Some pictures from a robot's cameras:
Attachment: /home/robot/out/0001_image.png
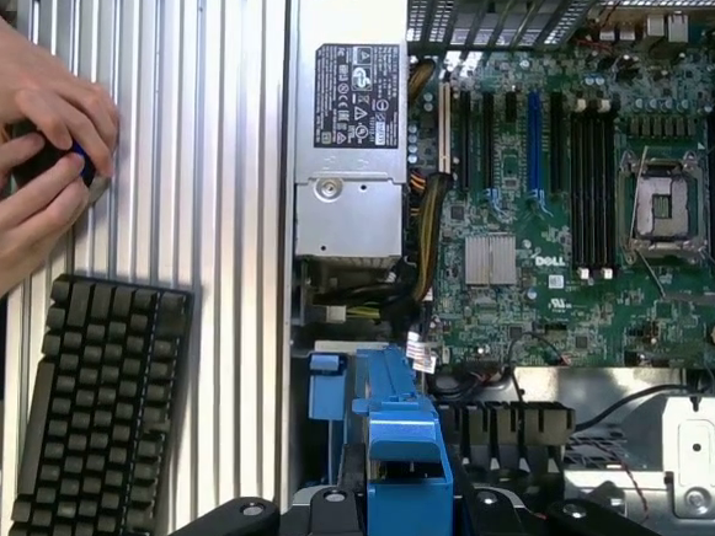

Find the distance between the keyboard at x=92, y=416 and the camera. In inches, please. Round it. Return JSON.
{"value_in": 16}
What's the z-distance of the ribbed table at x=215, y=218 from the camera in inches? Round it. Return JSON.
{"value_in": 18}
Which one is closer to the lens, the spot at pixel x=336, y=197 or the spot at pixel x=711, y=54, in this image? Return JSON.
{"value": "spot at pixel x=336, y=197"}
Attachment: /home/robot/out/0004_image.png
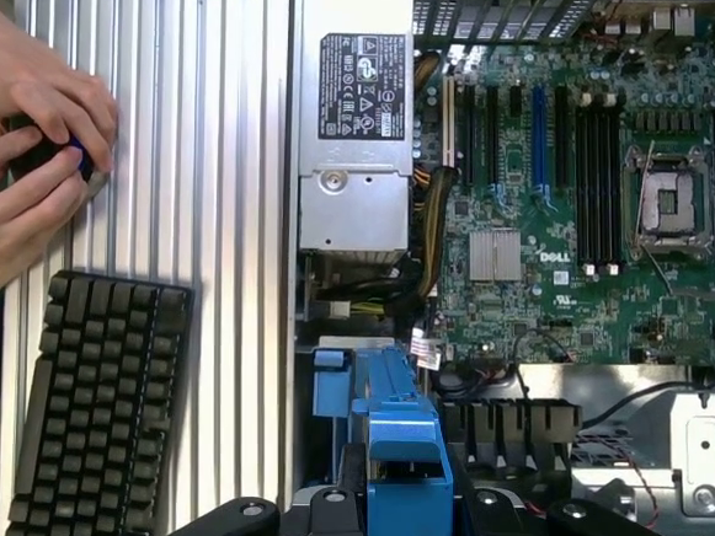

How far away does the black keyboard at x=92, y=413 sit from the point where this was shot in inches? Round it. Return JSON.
{"value_in": 16}
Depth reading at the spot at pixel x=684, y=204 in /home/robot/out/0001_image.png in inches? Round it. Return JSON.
{"value_in": 17}
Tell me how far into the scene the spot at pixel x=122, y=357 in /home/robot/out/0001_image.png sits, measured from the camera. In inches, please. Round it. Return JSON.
{"value_in": 16}
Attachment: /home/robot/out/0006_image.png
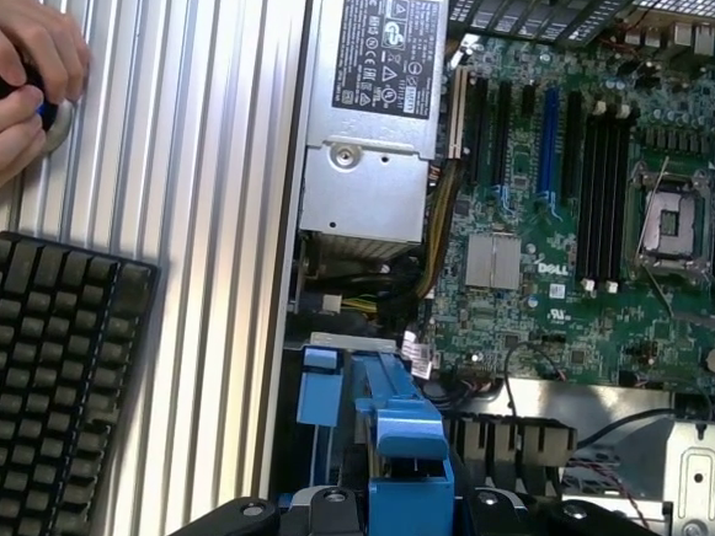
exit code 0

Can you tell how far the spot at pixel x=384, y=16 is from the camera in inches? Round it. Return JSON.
{"value_in": 10}
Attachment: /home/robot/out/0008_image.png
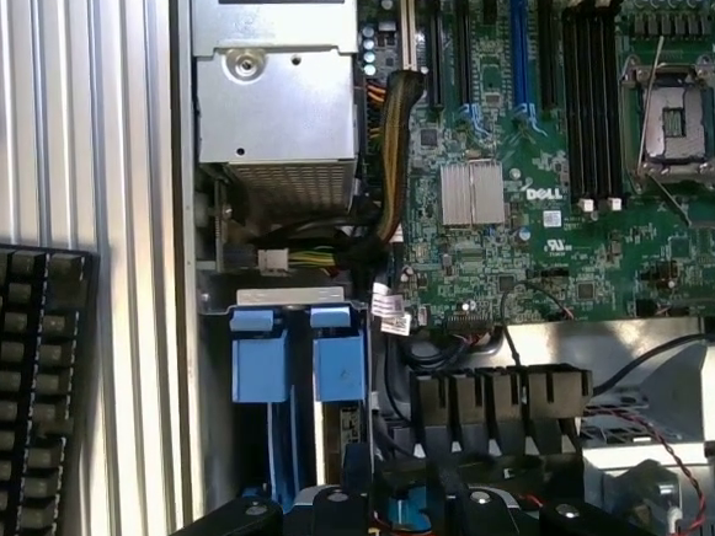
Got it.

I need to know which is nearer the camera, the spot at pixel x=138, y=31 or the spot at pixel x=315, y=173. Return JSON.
{"value": "spot at pixel x=315, y=173"}
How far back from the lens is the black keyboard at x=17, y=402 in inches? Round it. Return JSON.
{"value_in": 12}
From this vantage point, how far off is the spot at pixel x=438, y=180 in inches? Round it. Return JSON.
{"value_in": 13}
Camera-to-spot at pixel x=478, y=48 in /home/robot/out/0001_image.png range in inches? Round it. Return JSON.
{"value_in": 17}
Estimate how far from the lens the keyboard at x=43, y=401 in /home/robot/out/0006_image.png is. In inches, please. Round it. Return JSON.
{"value_in": 14}
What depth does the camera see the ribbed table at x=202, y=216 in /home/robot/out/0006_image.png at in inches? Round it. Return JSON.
{"value_in": 16}
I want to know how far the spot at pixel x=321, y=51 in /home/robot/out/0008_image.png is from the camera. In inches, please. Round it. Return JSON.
{"value_in": 8}
